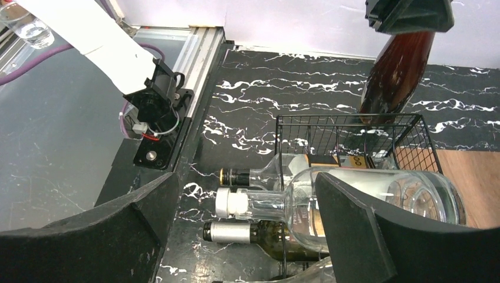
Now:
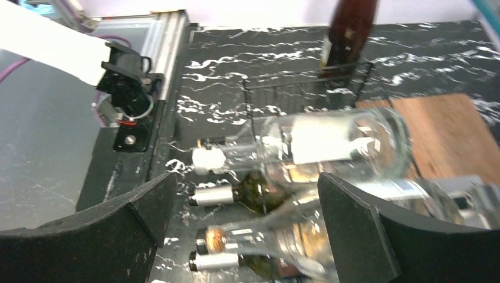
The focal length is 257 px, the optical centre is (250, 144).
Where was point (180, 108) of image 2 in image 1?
[206, 128]
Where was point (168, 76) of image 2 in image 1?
[198, 93]
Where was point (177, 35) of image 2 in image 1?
[211, 51]
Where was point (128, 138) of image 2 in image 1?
[149, 154]
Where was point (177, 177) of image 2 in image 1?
[194, 201]
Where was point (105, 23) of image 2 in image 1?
[143, 32]
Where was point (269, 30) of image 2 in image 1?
[305, 57]
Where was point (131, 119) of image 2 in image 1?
[155, 134]
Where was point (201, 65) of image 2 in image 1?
[232, 85]
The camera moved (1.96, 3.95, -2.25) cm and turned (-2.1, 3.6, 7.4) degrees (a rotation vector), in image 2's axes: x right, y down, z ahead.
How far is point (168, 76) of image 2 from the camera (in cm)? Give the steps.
Same point in image 1: (198, 93)
Lens distortion: small
Corrected for the turn = (198, 93) rotated by (2.1, -3.6, -7.4) degrees = (174, 91)
Parallax in y = 91 − 76 = 15 px
Pixels from centre = 91 − 144 = -53 px
Depth = (focal length × move down − pixels from centre × move ahead) ÷ parallax = (257 × 3.95 − (-53) × (-2.25)) ÷ 15 = (1015.15 − 119.25) ÷ 15 = 895.9 ÷ 15 = 59.7 cm
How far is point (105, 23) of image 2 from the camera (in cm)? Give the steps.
Same point in image 1: (143, 32)
Lens distortion: small
Corrected for the turn = (143, 32) rotated by (2.1, -3.6, -7.4) degrees = (107, 34)
Parallax in y = 34 − 23 = 11 px
Pixels from centre = 34 − 144 = -110 px
Depth = (focal length × move down − pixels from centre × move ahead) ÷ parallax = (257 × 3.95 − (-110) × (-2.25)) ÷ 11 = (1015.15 − 247.5) ÷ 11 = 767.65 ÷ 11 = 69.8 cm
